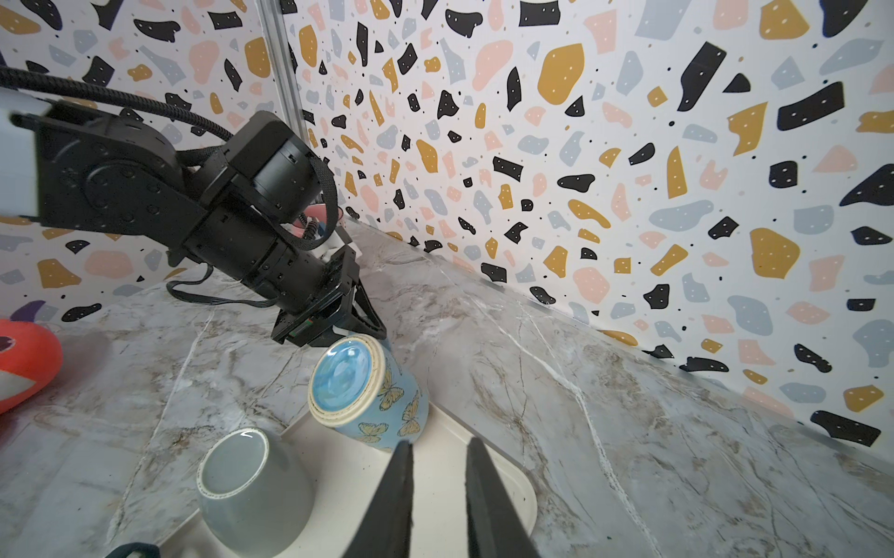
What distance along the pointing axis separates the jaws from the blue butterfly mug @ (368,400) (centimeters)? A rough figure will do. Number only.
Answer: 13
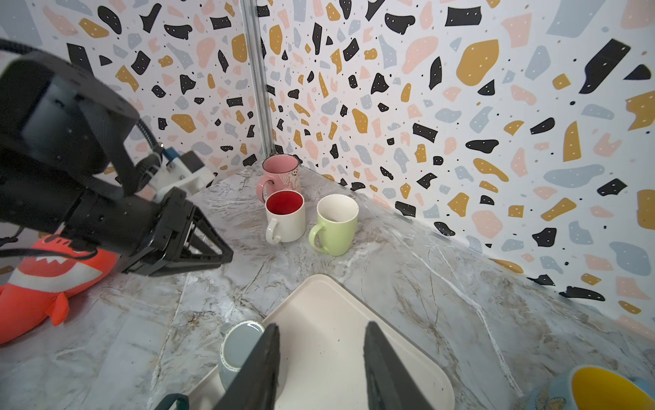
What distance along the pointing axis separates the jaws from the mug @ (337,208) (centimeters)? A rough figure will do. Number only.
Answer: 37
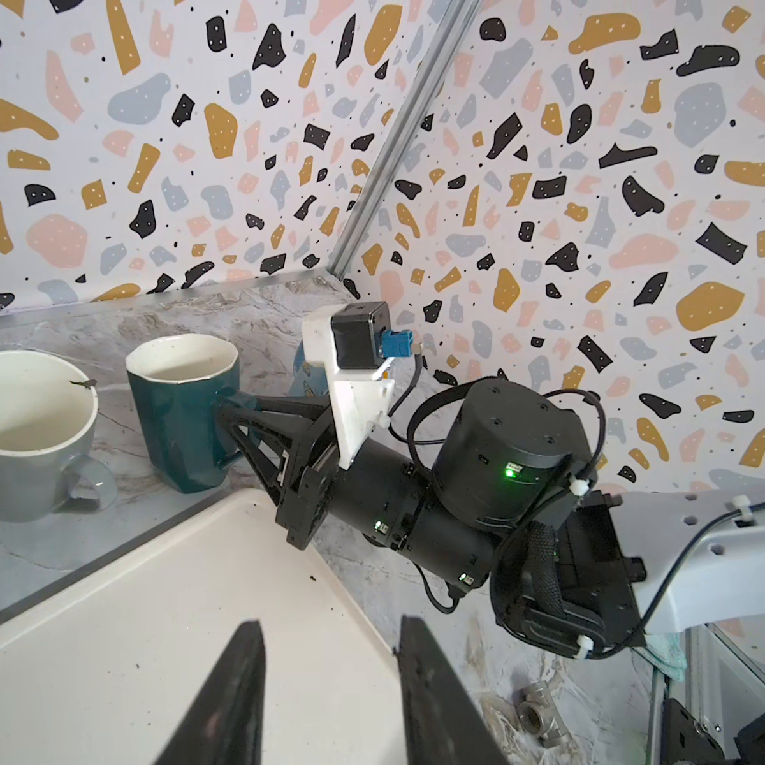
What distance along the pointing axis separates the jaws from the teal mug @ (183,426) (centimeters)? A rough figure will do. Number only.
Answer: 22
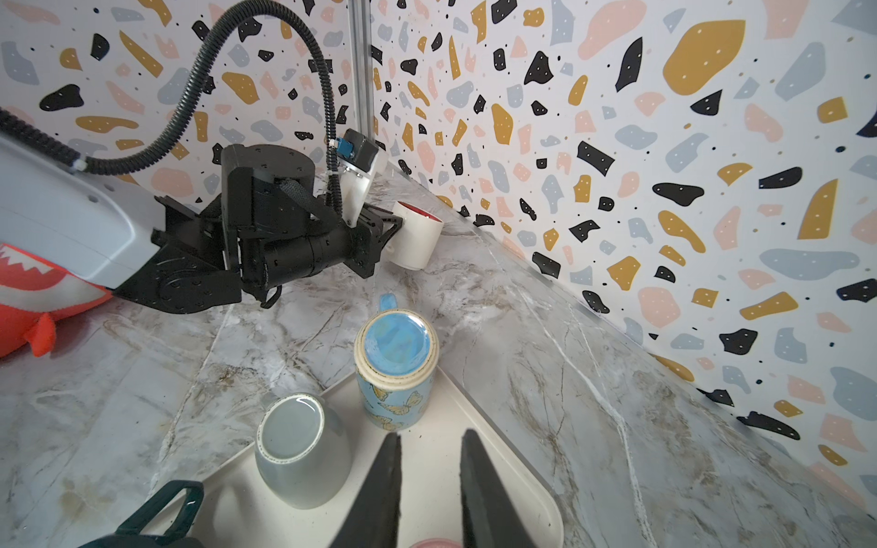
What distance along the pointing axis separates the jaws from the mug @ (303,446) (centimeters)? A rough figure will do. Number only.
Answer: 10
